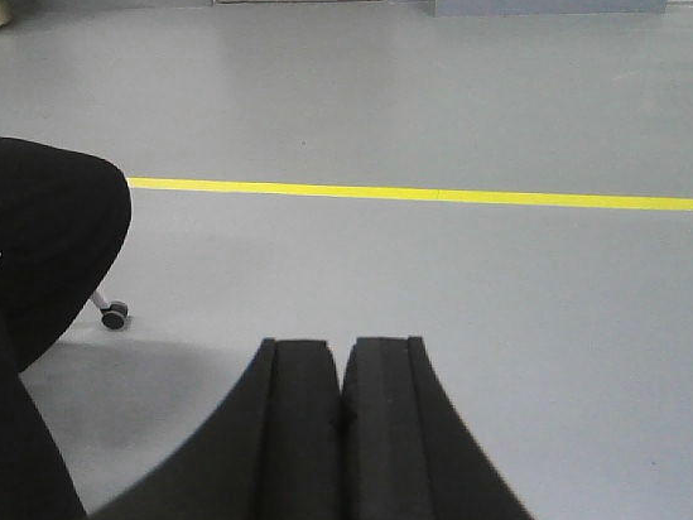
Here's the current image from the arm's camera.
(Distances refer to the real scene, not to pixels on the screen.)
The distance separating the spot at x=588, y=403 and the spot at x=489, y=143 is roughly 0.95 meters.
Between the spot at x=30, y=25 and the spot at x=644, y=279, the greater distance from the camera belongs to the spot at x=30, y=25.
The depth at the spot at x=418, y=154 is 1.84 meters.
